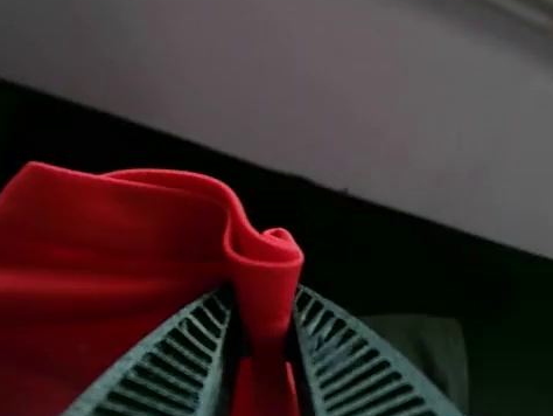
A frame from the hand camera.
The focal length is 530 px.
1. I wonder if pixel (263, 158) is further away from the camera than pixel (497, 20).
Yep
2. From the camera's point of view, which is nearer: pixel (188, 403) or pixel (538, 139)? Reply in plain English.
It's pixel (188, 403).
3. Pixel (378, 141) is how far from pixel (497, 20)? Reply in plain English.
Around 15.6 cm.
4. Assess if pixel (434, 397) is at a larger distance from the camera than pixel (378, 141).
Nope
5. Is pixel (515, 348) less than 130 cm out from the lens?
Yep
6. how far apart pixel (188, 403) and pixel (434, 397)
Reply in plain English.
Roughly 4.2 cm.
